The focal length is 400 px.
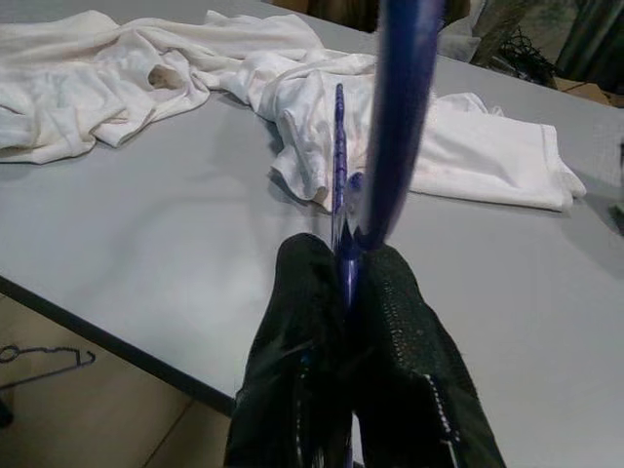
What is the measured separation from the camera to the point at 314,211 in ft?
0.919

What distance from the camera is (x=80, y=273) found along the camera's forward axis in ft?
0.687

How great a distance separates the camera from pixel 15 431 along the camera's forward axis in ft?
2.530

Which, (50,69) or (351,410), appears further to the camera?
(50,69)

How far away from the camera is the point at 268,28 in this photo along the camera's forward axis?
48.0cm

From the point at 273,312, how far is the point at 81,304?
17.0 cm

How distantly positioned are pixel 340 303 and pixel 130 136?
0.966 feet

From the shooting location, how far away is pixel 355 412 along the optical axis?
6.7 centimetres

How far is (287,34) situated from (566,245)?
39.0 cm

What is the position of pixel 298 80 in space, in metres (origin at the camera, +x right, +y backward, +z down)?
(-0.011, -0.326, -0.125)

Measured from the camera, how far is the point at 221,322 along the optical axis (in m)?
0.201

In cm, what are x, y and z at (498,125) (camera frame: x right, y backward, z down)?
(19.2, -39.5, -10.6)

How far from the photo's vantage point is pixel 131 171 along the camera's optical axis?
0.280 metres

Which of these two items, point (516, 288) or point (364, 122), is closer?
point (516, 288)

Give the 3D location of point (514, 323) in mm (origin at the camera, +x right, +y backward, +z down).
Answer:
(121, -230, 56)

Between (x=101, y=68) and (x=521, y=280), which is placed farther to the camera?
(x=101, y=68)

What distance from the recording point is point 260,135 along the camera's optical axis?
34.9 centimetres

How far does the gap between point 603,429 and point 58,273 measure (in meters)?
0.287

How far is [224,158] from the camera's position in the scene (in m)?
0.312

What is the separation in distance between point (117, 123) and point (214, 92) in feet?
0.412

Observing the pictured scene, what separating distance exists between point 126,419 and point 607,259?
880 millimetres

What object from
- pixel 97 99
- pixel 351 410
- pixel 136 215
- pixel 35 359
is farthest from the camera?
pixel 35 359

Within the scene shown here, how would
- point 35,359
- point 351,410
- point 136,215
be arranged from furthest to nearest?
1. point 35,359
2. point 136,215
3. point 351,410
